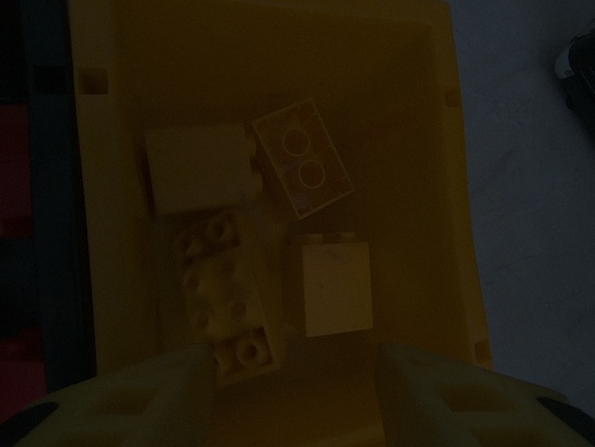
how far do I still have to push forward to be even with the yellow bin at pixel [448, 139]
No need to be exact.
2 in.
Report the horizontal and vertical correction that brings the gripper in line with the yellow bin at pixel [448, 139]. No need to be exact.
Right: 2 in / up: 2 in.
